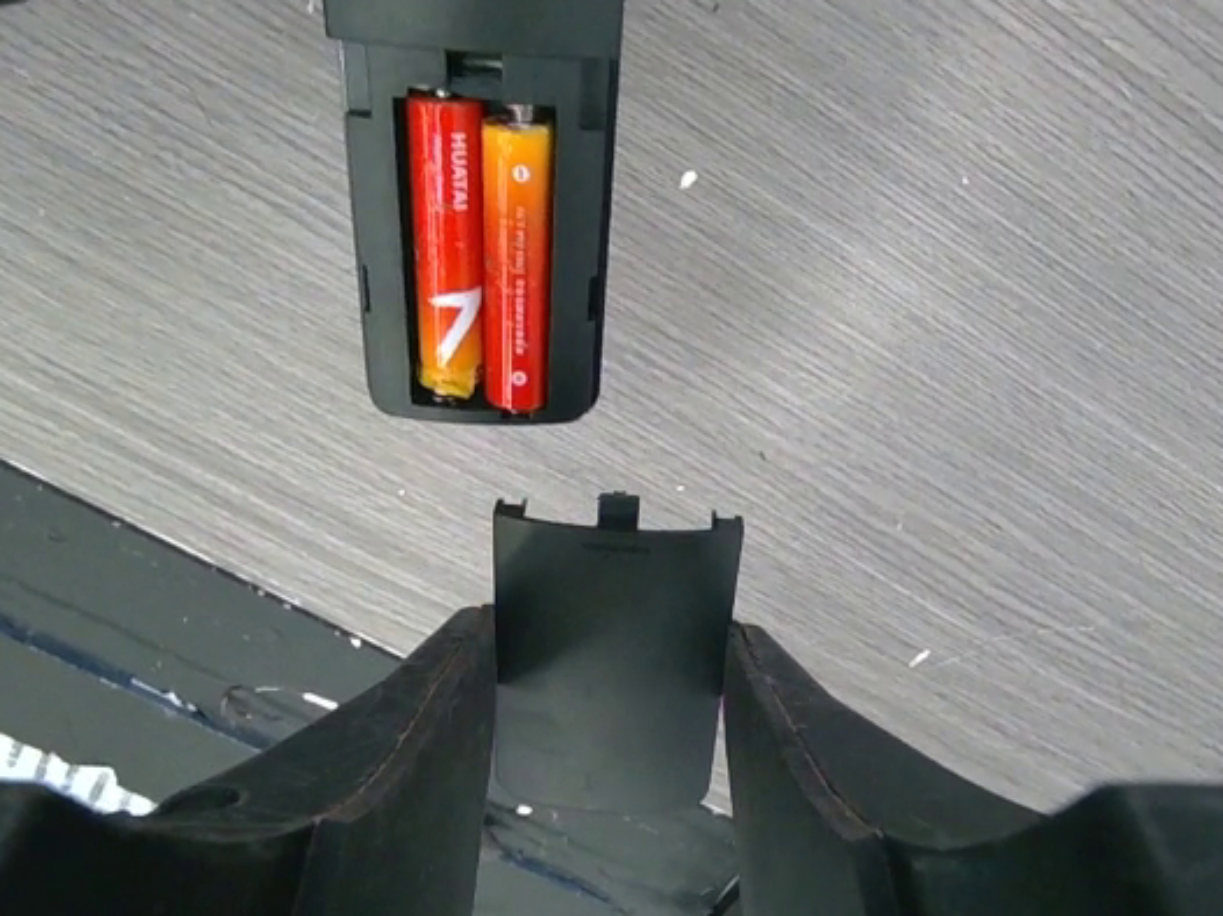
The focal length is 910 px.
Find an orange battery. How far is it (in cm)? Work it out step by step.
Pixel: (445, 129)
Opposite edges: (445, 94), (445, 396)
Apparent span = 396 - 94 = 302 px
Real span ≈ 4.3 cm
Depth = focal length * real span / apparent span = 910 * 4.3 / 302 = 13.0 cm
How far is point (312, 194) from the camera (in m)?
0.27
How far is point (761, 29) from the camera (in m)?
0.25
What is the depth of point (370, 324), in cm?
13.6
